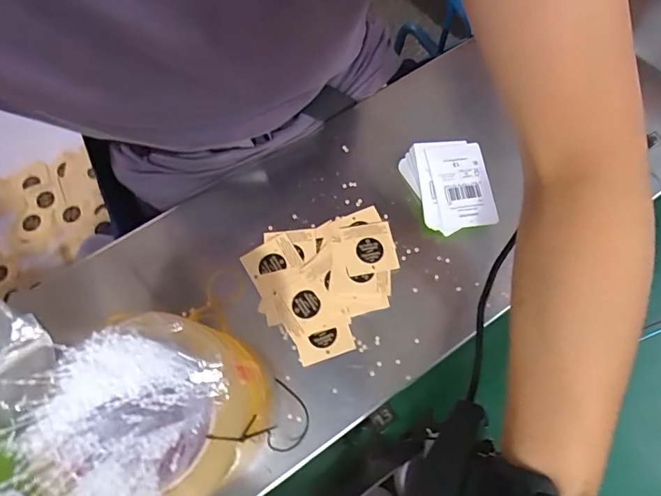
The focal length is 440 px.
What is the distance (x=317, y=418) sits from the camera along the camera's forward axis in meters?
0.332

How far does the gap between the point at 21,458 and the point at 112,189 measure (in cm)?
28.7

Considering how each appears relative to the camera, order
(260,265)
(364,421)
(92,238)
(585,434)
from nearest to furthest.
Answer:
1. (585,434)
2. (364,421)
3. (260,265)
4. (92,238)

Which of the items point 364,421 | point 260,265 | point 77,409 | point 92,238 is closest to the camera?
point 77,409

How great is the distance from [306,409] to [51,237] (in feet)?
1.430

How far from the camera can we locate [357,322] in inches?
13.91

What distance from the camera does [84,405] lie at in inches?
8.70

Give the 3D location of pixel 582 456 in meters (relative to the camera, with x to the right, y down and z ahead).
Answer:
(0.114, 0.094, 0.188)

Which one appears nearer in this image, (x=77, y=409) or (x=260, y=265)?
(x=77, y=409)

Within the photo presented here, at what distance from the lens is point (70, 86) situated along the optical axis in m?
0.223

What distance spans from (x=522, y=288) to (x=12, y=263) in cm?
59.8

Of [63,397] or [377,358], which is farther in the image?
[377,358]

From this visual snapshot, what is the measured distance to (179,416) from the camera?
0.745ft

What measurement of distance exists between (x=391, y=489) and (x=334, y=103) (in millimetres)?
333

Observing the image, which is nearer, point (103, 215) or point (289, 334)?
point (289, 334)

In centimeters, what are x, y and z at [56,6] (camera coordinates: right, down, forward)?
(-10.8, -9.6, 18.5)

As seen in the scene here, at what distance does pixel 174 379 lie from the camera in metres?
0.231

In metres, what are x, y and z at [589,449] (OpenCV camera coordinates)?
(0.117, 0.091, 0.188)

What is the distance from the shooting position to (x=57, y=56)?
7.93 inches

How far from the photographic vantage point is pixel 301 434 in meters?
0.328

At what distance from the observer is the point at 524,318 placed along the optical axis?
0.721 ft

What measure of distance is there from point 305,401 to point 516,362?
6.77 inches

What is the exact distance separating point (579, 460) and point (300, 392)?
203mm
